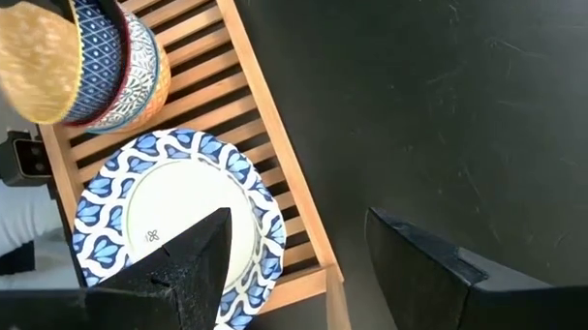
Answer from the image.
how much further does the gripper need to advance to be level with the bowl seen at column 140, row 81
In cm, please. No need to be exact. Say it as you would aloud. eighteen centimetres
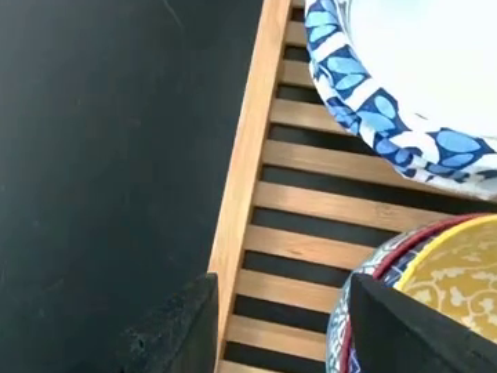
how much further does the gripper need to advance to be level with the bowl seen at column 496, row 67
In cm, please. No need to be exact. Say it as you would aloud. sixteen centimetres
